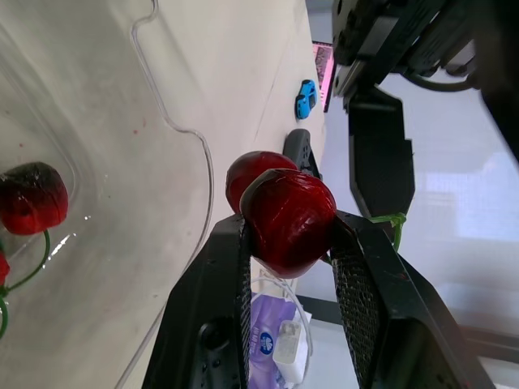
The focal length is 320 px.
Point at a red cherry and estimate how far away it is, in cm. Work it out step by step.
Position in the image: (289, 208)
Edge pixels: (252, 183), (323, 254)
Size in the image = √((323 − 252)² + (254 − 183)²) = 100 px
Actual size ≈ 2.9 cm
Depth = focal length × actual size ÷ size in the image = 320 × 2.9 ÷ 100 = 9.3 cm
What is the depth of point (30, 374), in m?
0.154
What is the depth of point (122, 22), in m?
0.201
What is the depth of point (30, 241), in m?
0.155
